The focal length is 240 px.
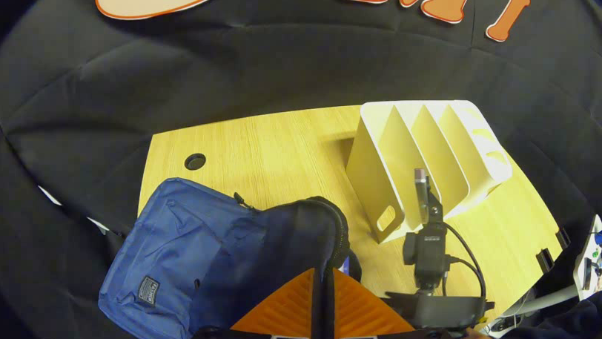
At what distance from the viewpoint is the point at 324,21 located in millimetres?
400

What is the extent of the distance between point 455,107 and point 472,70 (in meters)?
0.37

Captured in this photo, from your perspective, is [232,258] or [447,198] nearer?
[232,258]

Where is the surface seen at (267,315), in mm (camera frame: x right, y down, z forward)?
(-16, 73, 86)

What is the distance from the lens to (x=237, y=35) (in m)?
0.39

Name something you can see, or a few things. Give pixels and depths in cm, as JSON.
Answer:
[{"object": "schoolbag", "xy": [176, 259], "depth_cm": 31.4}, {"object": "desk", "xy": [279, 156], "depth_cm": 59.6}, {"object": "bookshelf", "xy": [421, 156], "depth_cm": 40.6}]

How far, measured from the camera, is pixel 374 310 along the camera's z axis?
88 millimetres

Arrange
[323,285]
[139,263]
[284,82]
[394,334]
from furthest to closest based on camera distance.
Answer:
[284,82] → [139,263] → [323,285] → [394,334]

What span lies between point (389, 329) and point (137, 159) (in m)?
0.77

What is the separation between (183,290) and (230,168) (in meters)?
0.35

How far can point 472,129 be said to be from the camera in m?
0.46

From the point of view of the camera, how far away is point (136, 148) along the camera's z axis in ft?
1.92

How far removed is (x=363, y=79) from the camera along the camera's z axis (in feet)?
2.01

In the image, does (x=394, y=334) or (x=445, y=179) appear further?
(x=445, y=179)

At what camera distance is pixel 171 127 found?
1.933 ft

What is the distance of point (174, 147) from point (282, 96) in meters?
0.34

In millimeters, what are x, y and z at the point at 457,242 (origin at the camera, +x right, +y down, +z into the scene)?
(368, 194, 448)

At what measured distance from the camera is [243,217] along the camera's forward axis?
1.243 feet
